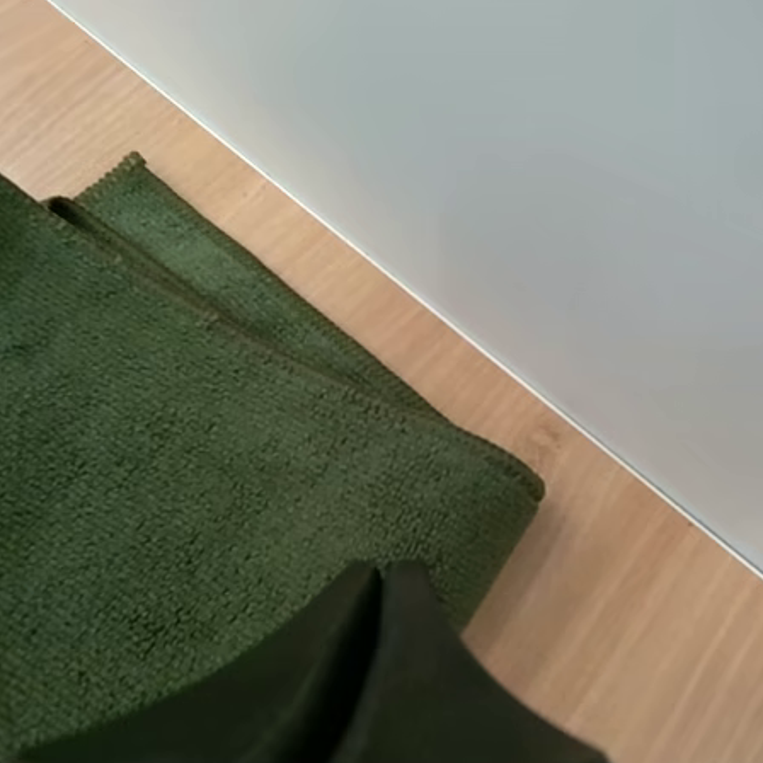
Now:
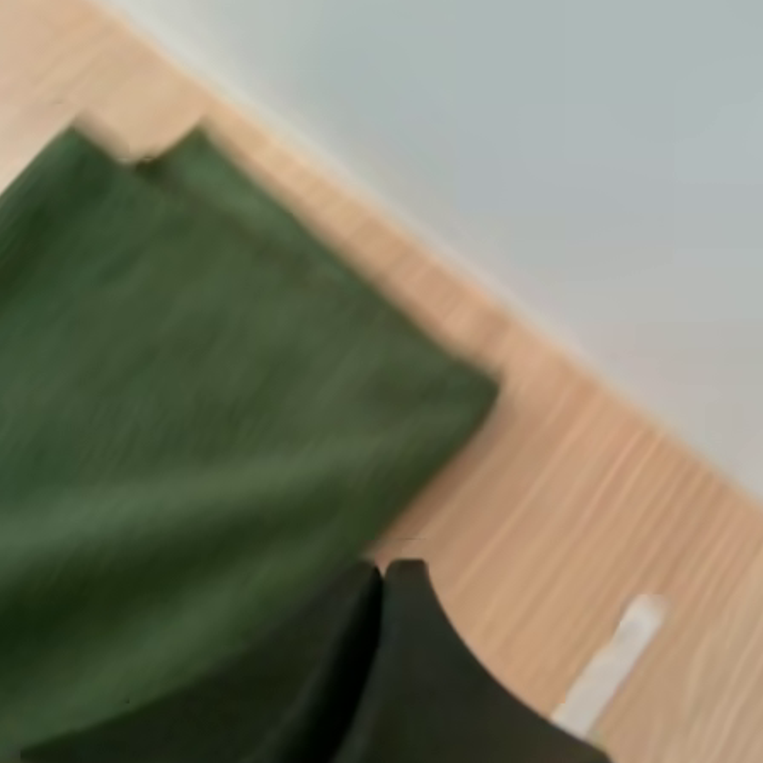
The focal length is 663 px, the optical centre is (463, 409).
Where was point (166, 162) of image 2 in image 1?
[92, 198]
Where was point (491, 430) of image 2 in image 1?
[538, 549]
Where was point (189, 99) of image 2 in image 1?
[124, 114]
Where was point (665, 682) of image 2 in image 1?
out of view
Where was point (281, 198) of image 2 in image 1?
[245, 240]
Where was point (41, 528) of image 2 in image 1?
out of view
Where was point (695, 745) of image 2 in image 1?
out of view
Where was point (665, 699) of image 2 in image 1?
out of view
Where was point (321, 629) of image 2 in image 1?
on the gripper
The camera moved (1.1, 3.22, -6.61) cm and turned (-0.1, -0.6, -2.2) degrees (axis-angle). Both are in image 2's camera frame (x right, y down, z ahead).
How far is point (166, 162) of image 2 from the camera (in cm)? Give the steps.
In image 1: (92, 198)
Lens distortion: small
Without the rotation = (92, 198) rotated by (0.1, 0.6, 2.2) degrees = (109, 184)
Disparity in x = 109 - 166 = -57 px
Pixels from centre = 109 - 463 = -354 px
Depth = (focal length * move right - pixels from centre * move ahead) / disparity = (663 * 1.1 - (-354) * (-6.61)) / (-57) = (729.3 - 2339.94) / (-57) = -1610.64 / (-57) = 28.3 cm
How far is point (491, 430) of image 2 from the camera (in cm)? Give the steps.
In image 1: (538, 549)
Lens distortion: small
Without the rotation = (538, 549) rotated by (0.1, 0.6, 2.2) degrees = (540, 551)
Disparity in y = 551 - 430 = 121 px
Pixels from centre = 551 - 409 = 142 px
Depth = (focal length * move down - pixels from centre * move ahead) / disparity = (663 * 3.22 - 142 * (-6.61)) / 121 = (2134.86 - (-938.62)) / 121 = 3073.48 / 121 = 25.4 cm
